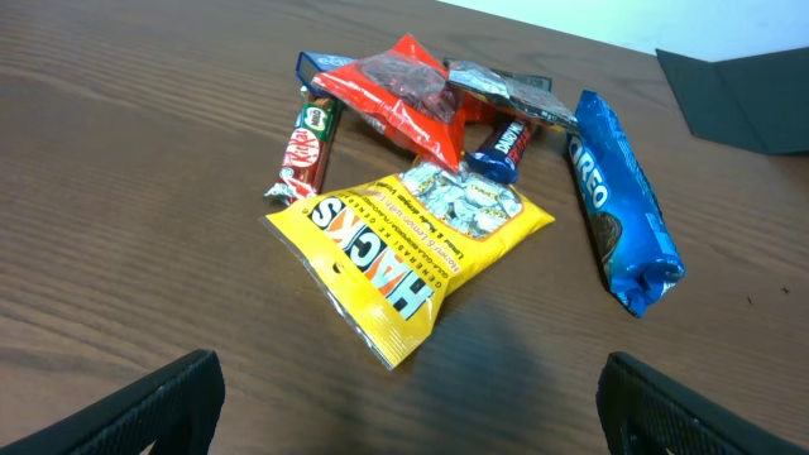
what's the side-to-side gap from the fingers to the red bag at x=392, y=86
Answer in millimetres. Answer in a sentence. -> Centering the tool tip on the red bag at x=392, y=86 calls for a sideways translation of 10 millimetres to the left.
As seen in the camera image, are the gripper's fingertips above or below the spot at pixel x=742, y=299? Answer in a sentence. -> The gripper's fingertips appear below the spot at pixel x=742, y=299 in the camera image.
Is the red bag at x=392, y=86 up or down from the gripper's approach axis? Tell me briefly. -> You'd move up.
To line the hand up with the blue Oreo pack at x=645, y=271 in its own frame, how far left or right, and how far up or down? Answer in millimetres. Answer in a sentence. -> It's 146 millimetres to the right and 61 millimetres down in the gripper's frame.
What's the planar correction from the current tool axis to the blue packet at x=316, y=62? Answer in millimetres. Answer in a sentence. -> The gripper should go 70 millimetres to the left and 48 millimetres up.
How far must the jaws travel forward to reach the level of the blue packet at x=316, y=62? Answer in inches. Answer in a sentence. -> The approach depth from the fingertips to the blue packet at x=316, y=62 is about 10.6 inches.
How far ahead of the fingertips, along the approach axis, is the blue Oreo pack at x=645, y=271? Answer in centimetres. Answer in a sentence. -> The gripper's remaining advance to be level with the blue Oreo pack at x=645, y=271 is 14.2 centimetres.
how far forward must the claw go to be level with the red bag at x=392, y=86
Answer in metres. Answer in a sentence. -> The along-axis distance from the fingertips to the red bag at x=392, y=86 works out to 0.230 metres.
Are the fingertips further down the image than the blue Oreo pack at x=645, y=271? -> Yes.
